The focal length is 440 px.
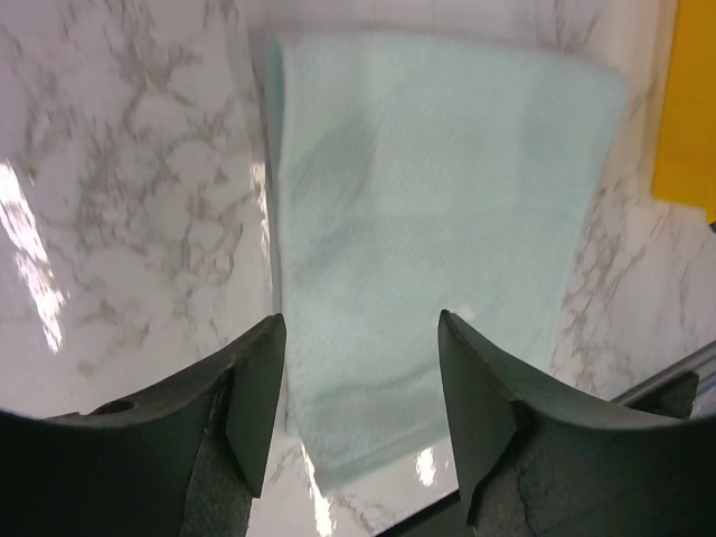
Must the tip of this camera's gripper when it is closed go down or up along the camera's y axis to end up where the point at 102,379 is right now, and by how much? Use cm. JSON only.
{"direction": "down", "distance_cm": 3.4}

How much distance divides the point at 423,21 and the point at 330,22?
2.18 inches

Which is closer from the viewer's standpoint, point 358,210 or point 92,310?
point 92,310

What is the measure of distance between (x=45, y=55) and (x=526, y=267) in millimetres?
306

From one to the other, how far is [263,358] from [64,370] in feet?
0.460

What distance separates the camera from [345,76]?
22.4 centimetres

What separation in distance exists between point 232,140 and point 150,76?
4.2 cm

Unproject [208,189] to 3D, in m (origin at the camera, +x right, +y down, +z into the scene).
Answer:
(-0.074, -0.038, 0.208)

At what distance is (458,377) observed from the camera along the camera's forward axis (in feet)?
0.388

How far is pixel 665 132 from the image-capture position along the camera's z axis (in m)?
0.360

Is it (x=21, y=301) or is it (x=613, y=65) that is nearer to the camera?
(x=21, y=301)

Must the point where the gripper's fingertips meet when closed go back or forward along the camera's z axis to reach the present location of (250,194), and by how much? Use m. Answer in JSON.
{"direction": "forward", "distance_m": 0.068}

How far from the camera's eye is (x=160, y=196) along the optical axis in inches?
7.81

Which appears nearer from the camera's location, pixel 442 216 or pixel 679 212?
pixel 442 216

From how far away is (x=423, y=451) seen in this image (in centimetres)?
33.5

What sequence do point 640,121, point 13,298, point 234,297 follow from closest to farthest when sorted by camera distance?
point 13,298, point 234,297, point 640,121

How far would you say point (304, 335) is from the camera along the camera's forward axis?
255mm

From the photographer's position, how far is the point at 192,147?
0.653 feet

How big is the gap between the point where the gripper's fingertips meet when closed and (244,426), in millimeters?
59

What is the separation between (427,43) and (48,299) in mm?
227

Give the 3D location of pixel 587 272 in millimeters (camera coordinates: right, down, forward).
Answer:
(191, 2, 372)

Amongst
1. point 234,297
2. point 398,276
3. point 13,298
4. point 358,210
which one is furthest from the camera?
point 398,276

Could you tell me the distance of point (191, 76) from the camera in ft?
0.626

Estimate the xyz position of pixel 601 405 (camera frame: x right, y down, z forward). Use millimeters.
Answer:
(41, 23, 75)

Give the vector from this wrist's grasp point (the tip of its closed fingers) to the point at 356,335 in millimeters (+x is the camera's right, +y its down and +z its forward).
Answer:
(-3, 22, 124)

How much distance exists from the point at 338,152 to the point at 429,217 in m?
0.074

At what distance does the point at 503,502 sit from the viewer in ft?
0.262
